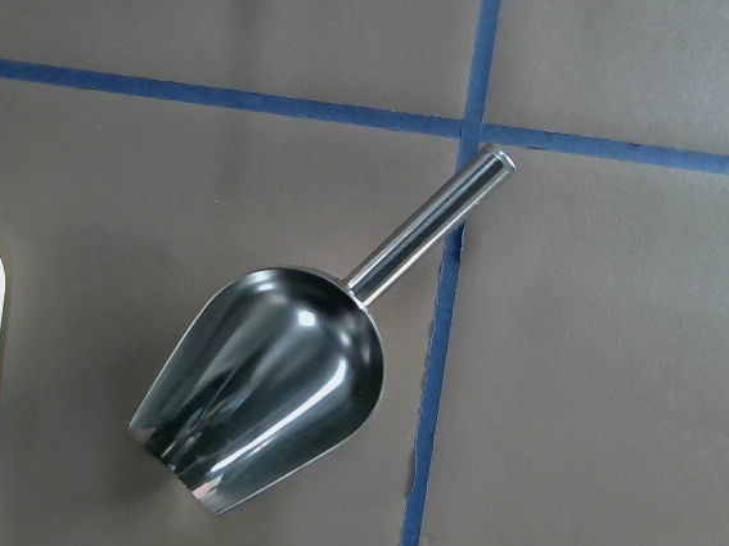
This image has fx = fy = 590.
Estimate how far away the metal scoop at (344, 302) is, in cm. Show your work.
Real span ≈ 23.4 cm
Edge pixels: (175, 472), (499, 149)
Span in the image = √((499 − 175)² + (472 − 149)²) = 457 px
Distance from the camera = focal length × real span ÷ span in the image = 590 × 23.4 ÷ 457 = 30.2 cm
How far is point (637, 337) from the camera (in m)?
0.328
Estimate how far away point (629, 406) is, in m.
0.331
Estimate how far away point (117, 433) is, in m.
0.337
